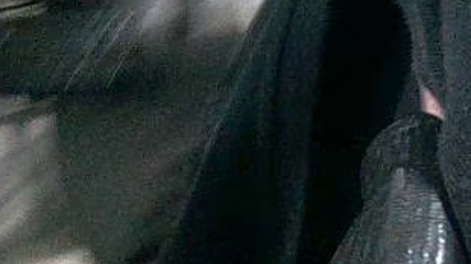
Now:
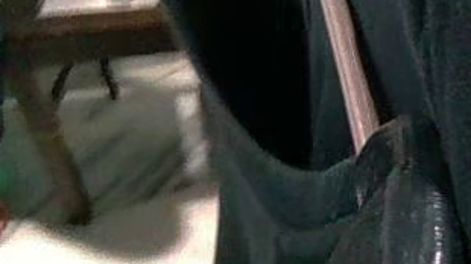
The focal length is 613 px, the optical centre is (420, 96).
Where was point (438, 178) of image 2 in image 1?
on the gripper
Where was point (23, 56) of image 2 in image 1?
out of view
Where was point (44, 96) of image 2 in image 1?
out of view
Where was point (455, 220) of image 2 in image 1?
on the gripper
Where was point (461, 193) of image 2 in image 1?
on the gripper
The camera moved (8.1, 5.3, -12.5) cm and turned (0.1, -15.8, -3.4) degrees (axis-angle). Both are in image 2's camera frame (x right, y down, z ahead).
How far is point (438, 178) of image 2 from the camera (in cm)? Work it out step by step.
Match in image 1: it moves with the camera, so can't triangulate
Depth ≈ 6.8 cm
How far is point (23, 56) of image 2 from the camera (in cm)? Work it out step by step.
Match in image 1: out of view, so can't triangulate
Depth ≈ 95.7 cm
